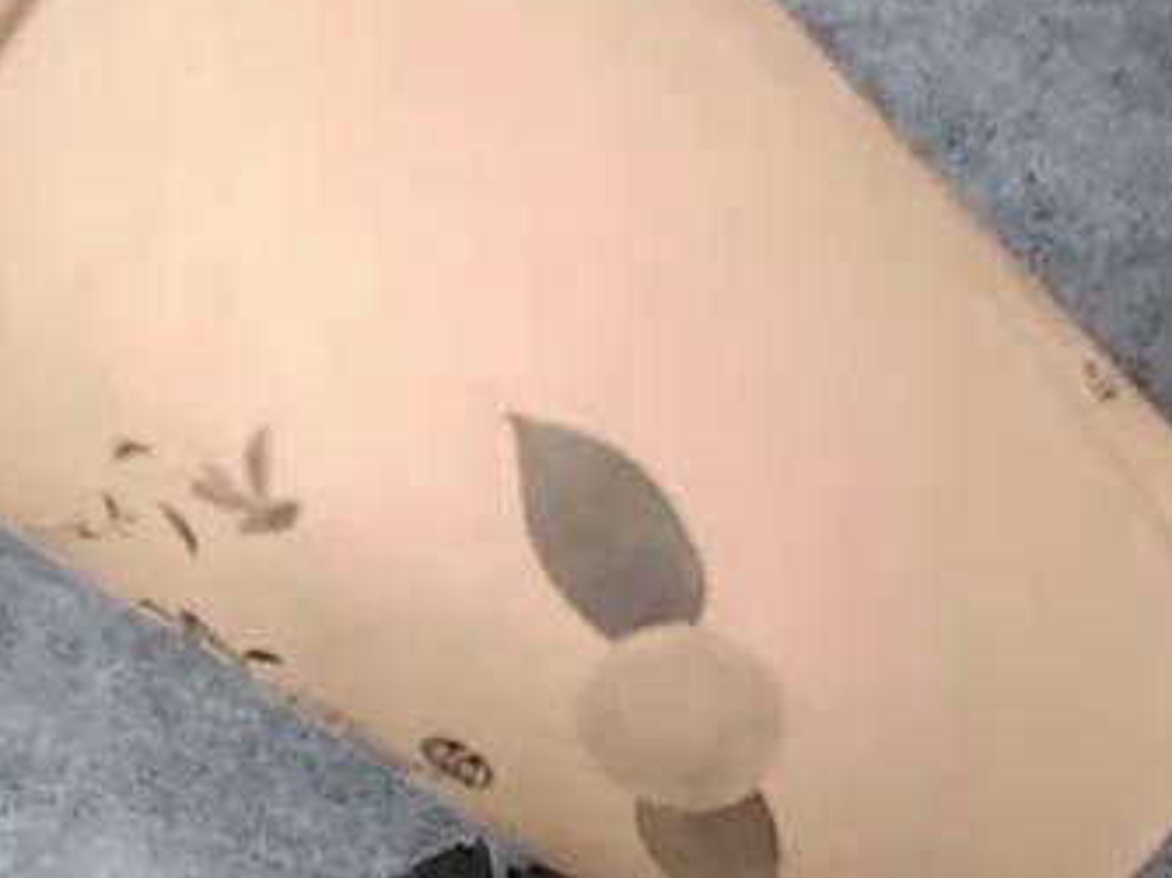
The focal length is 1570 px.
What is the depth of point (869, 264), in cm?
10.5
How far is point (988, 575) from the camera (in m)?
0.112
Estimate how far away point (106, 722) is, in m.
0.146
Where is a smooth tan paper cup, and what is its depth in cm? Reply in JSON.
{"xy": [362, 236], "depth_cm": 9.7}
